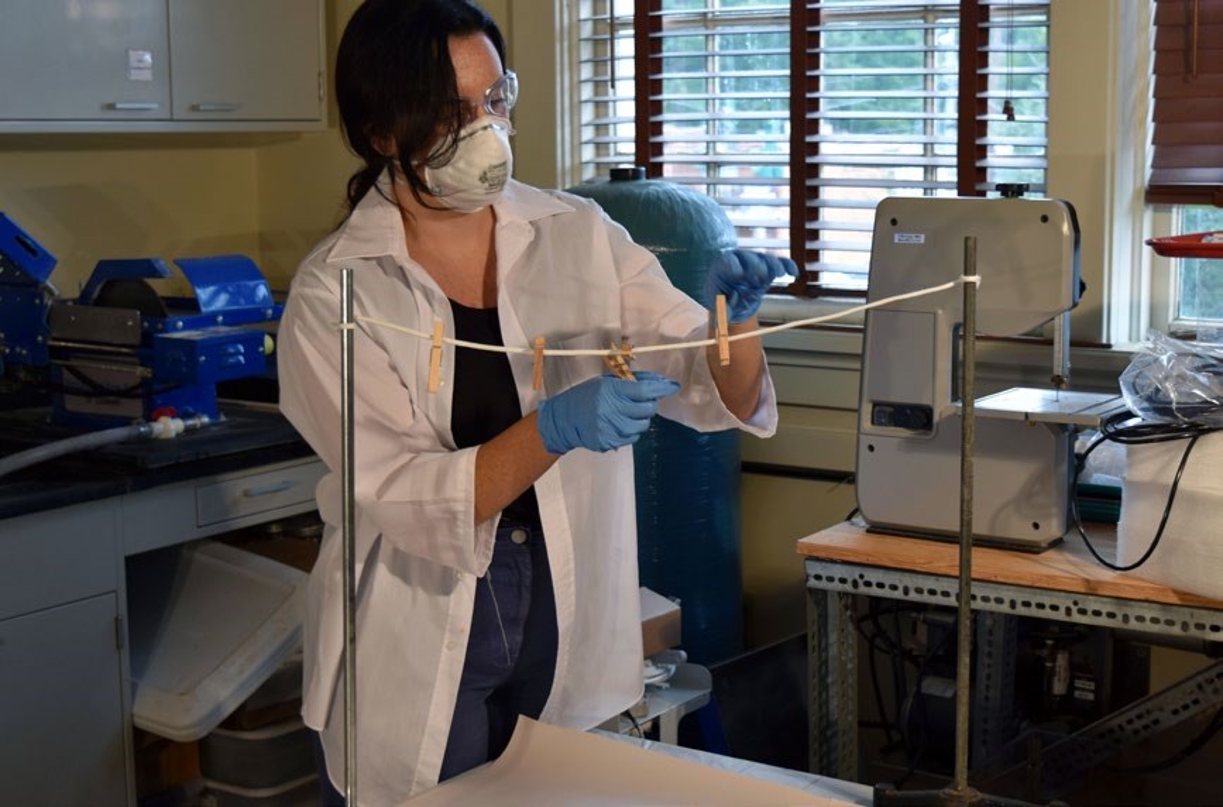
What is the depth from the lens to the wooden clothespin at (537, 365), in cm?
155.4
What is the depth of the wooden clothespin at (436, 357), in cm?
146.8
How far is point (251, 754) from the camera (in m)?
2.805
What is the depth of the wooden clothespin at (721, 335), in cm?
154.3
